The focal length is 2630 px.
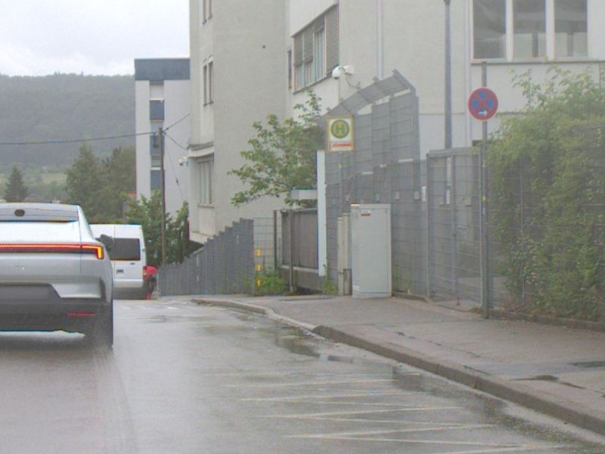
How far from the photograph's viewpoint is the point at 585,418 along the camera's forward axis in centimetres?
1753

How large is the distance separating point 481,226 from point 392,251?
5.84 meters

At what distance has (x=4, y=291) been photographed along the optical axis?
26.2 m

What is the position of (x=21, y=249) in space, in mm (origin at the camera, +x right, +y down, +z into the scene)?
(-2815, 228, 26205)

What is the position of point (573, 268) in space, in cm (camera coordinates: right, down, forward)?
(302, 45, 2956)

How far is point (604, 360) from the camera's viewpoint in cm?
2305

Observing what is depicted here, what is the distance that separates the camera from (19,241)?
26475mm

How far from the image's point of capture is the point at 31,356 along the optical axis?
2614 centimetres

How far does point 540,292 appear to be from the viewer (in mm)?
31732

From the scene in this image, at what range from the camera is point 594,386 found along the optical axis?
20413mm

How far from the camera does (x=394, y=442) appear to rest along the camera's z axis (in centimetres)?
1635

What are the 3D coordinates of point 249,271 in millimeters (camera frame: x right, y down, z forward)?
(-1597, 1349, 79358)

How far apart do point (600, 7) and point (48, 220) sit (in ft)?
171

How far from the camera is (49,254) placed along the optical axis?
26.2 m
